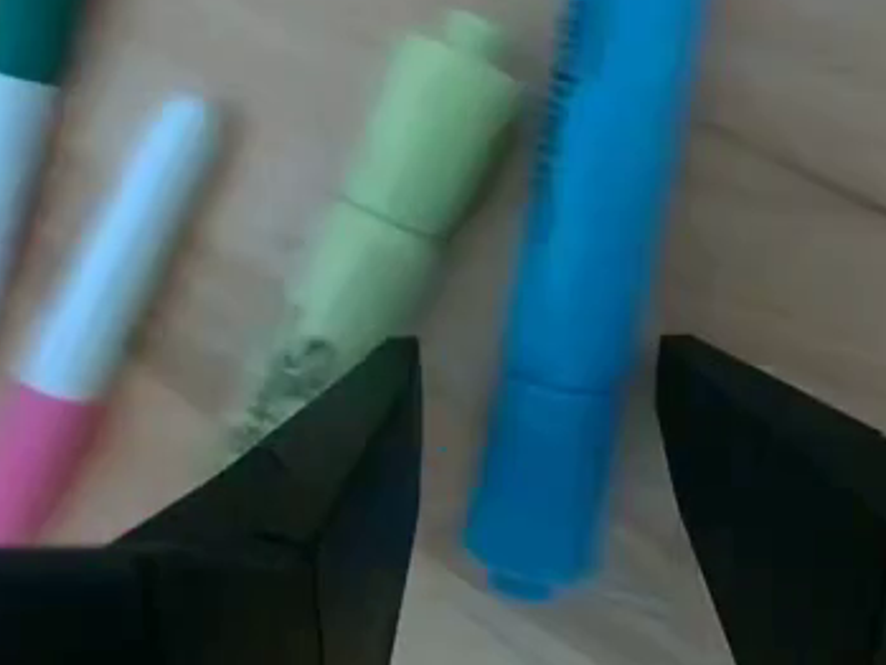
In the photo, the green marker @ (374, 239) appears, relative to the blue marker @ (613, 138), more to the left.
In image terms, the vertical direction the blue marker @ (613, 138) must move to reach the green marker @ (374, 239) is down.
